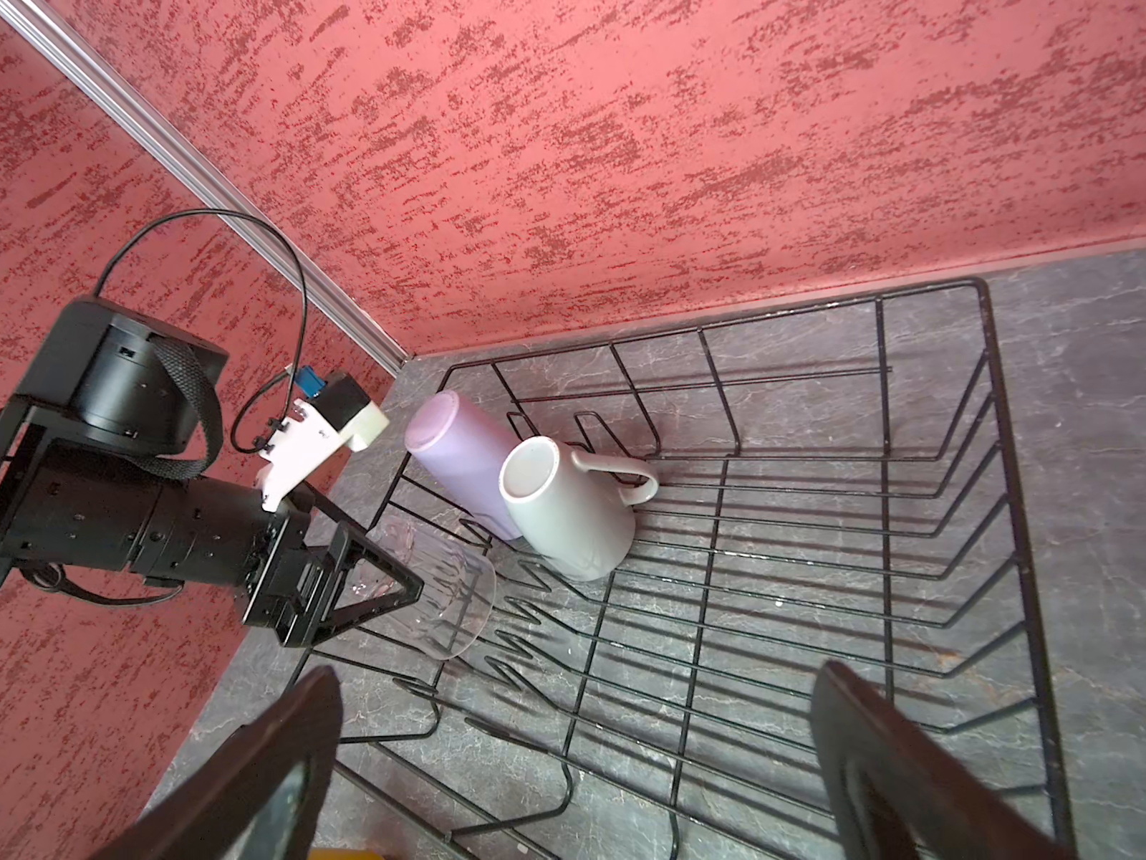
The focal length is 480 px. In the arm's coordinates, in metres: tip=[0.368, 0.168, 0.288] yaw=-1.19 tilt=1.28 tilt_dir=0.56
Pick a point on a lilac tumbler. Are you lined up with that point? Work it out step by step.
Lilac tumbler: pixel (460, 443)
Spot straight below the gripper: (822, 841)
Offset right in the picture ~ -0.176 m
Offset up in the picture ~ 0.231 m
Picture right, in the arm's axes = (cos(yaw), sin(yaw)) = (cos(-1.19), sin(-1.19)) = (0.372, -0.928)
Picture up, in the arm's axes = (-sin(yaw), cos(yaw)) = (0.928, 0.372)
Move = offset right * picture right + offset up * picture up = -0.176 * (0.372, -0.928) + 0.231 * (0.928, 0.372) = (0.149, 0.249) m
Goal = tip + move = (0.368, 0.168) + (0.149, 0.249) = (0.517, 0.417) m
Distance to move = sqrt(0.149**2 + 0.249**2) = 0.290 m
Lined up (within 0.02 m)? 0.290 >= 0.02, so no
